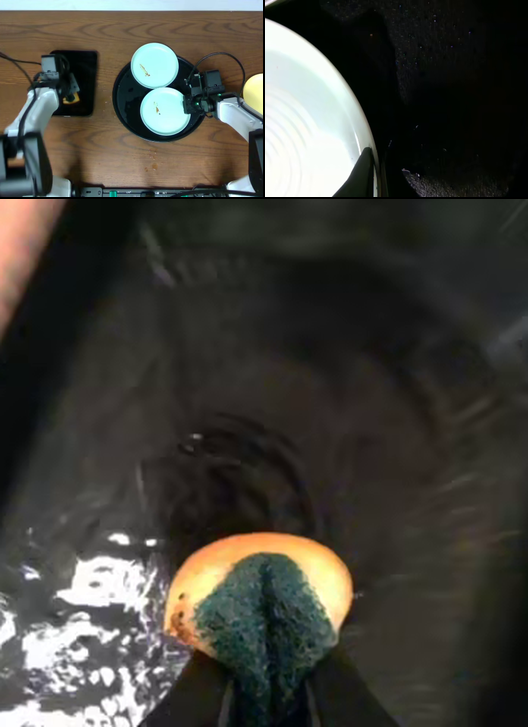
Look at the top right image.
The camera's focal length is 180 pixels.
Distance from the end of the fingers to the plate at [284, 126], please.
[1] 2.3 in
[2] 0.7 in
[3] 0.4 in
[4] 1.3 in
1

